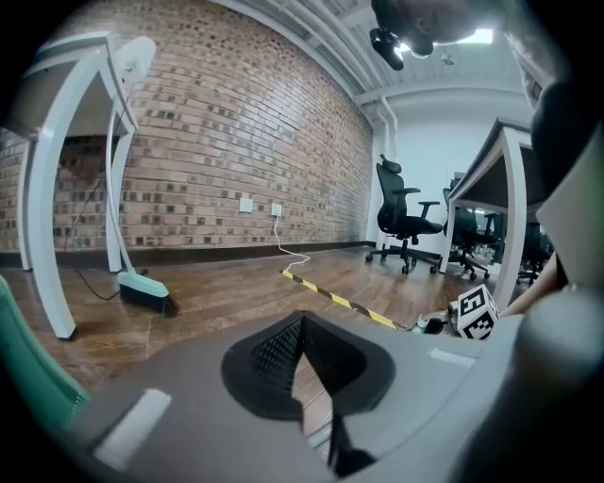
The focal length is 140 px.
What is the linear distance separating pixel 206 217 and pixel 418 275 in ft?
5.223

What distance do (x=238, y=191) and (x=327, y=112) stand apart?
144.9 centimetres

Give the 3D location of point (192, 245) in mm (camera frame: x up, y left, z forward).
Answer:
(-30, 668, 732)

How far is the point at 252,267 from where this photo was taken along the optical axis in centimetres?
85.5

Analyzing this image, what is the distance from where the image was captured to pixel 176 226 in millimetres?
656

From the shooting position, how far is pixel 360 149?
1.983 meters

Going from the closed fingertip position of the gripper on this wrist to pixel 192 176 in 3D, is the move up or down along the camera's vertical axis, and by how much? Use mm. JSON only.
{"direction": "up", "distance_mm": 426}

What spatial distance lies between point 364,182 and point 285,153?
5.443 ft

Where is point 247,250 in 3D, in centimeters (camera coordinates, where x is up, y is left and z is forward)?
(-7.1, 40.1, 99.5)

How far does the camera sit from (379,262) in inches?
51.28

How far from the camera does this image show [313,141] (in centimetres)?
126.8

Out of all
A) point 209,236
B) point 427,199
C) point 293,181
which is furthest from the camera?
point 427,199

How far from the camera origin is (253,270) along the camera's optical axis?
2.653 ft

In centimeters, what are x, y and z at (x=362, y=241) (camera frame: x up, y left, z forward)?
(-2.1, -109.4, 247.8)

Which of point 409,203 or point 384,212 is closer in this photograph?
point 384,212

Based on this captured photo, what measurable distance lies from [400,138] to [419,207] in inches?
49.71

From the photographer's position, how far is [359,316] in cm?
45.4

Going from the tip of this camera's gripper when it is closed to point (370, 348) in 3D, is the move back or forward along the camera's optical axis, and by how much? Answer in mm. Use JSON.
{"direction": "back", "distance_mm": 59}

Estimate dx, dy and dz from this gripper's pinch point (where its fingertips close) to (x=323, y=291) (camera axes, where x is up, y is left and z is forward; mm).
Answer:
(-182, -87, 530)

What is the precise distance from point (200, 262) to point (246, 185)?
59.7 cm

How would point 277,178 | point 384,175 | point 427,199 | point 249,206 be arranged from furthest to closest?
point 427,199 > point 384,175 > point 277,178 > point 249,206

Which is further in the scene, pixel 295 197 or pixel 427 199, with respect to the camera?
pixel 427 199

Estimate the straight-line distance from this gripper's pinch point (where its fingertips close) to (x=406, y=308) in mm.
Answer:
624

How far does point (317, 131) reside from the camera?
1.280m

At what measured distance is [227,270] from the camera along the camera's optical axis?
0.749 meters

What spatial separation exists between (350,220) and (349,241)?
1.085 ft

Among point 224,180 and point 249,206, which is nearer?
point 224,180
